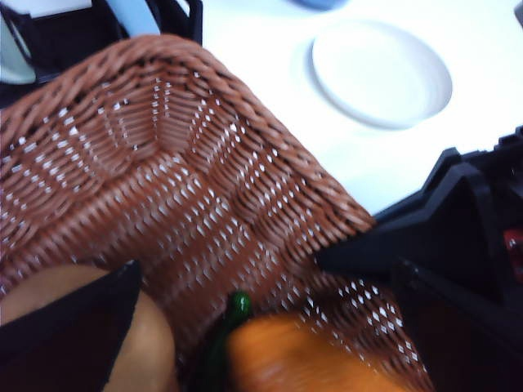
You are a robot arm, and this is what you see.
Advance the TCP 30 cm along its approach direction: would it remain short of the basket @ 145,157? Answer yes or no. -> No.
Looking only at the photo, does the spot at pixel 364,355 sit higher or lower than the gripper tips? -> Lower.
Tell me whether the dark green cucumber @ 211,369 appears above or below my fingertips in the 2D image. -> Below.
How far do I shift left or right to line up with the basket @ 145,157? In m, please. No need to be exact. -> 0.08 m left.
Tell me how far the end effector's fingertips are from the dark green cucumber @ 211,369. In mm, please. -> 101 mm.
